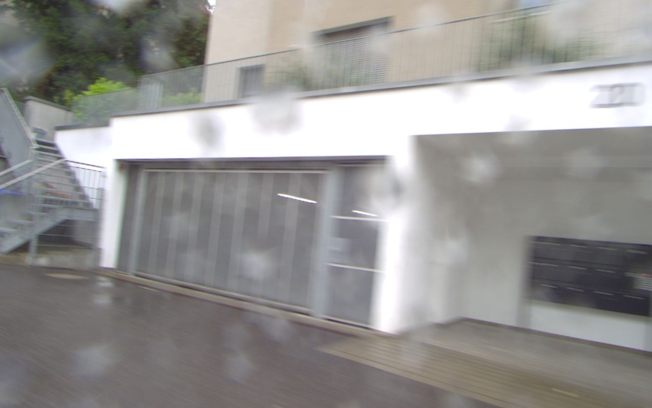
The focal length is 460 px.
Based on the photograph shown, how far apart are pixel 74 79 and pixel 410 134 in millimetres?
13655

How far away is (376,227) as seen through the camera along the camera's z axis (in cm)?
650

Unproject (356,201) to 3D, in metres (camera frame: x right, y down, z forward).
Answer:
(0.45, -0.03, 6.74)

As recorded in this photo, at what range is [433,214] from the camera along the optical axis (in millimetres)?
6832

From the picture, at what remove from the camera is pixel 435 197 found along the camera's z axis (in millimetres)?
6928

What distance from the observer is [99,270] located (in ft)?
32.5

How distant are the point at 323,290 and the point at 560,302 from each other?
3.70 meters

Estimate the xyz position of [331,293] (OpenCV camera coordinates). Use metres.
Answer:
(0.08, 1.29, 6.85)

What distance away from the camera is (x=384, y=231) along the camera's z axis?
627 centimetres

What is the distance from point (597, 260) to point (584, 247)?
0.85ft

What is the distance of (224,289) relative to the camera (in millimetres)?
8129

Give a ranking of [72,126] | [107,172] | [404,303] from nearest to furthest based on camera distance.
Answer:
[404,303] < [107,172] < [72,126]

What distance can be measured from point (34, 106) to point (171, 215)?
7338 mm

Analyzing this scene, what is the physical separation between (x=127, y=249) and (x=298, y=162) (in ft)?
16.0

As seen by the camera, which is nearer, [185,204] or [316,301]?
[316,301]

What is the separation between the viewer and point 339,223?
6.89m

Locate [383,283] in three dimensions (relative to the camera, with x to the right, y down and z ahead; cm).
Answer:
(77, 102, 604)

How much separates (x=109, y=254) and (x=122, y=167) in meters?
1.83

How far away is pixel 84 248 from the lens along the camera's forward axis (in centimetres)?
1113

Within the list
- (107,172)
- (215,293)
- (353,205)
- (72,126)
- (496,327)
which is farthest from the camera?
(72,126)

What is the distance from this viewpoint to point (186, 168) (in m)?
9.17

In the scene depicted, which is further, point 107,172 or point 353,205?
point 107,172

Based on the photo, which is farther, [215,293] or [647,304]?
[215,293]
